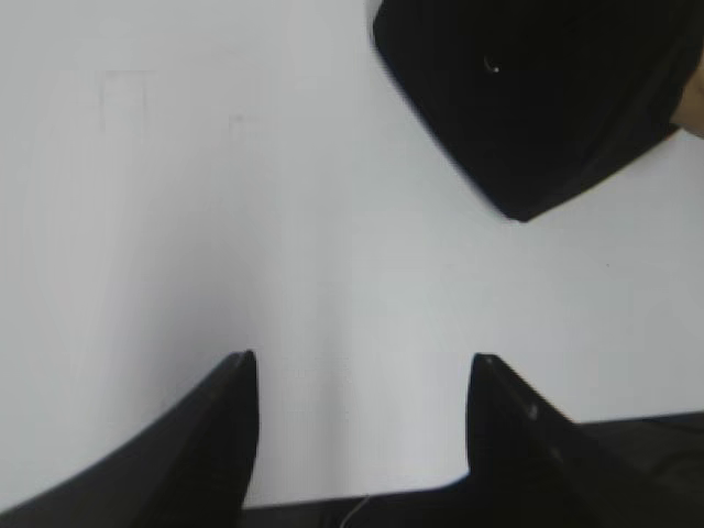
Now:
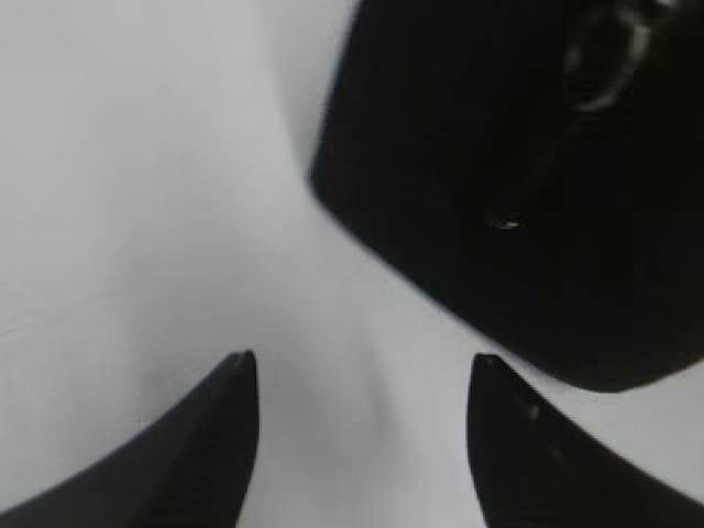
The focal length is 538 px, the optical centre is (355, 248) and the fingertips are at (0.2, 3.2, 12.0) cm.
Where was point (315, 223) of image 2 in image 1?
[369, 73]
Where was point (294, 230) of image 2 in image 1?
[351, 74]
